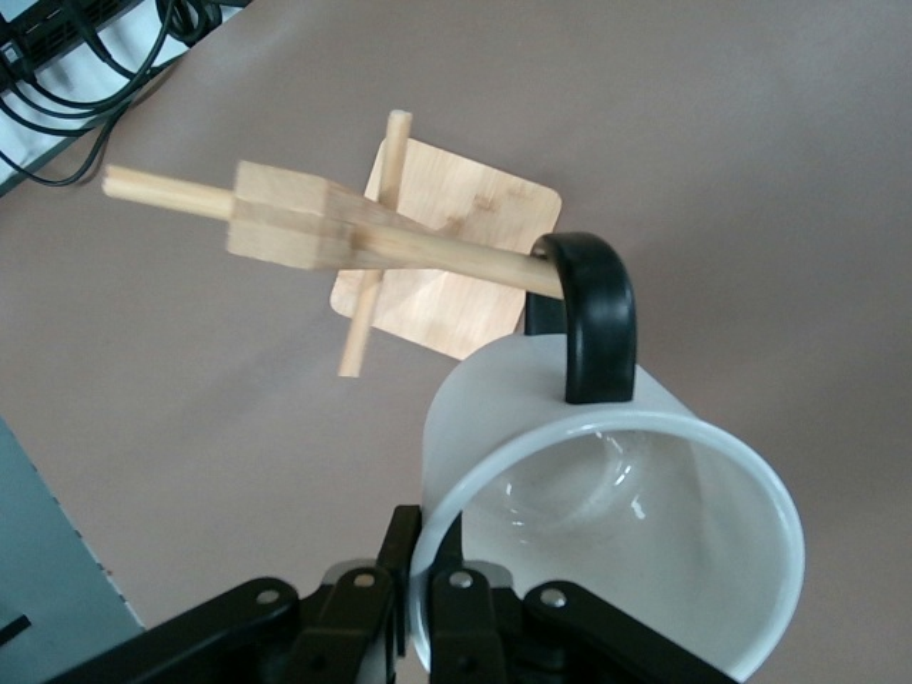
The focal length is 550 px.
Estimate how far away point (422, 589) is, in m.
0.13
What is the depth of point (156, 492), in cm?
54.4
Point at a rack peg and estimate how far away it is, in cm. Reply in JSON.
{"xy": [456, 261], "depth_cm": 16.9}
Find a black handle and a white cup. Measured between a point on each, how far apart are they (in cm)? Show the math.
Black handle: at (596, 321), depth ≈ 12.5 cm
White cup: at (614, 485), depth ≈ 21.4 cm
Offset across the image ≈ 6.6 cm
Depth offset = 21.4 - 12.5 = 8.9 cm
Total distance = sqrt(offset across the image^2 + depth offset^2) = sqrt(6.6^2 + 8.9^2) = 11.1 cm
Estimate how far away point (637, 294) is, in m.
0.47
